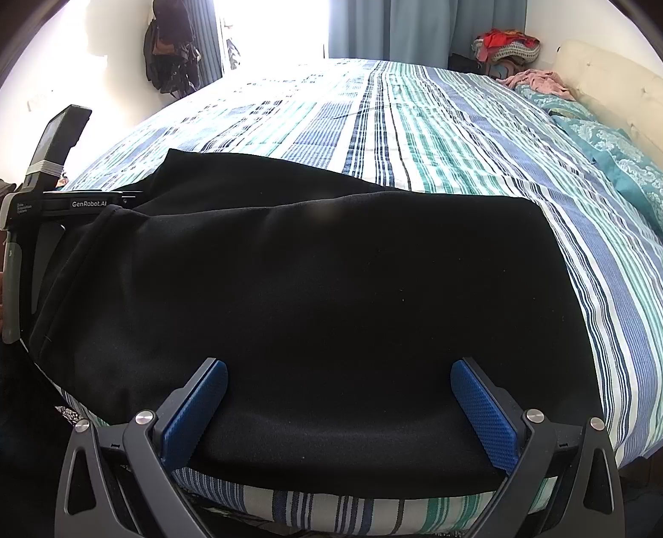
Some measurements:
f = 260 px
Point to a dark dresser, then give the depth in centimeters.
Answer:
Not in view.
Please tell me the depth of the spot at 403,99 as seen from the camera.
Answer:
51.5 cm.
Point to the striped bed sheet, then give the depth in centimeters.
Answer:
462,133, 37.0 cm
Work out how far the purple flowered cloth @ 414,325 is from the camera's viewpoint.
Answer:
No purple flowered cloth in this image.
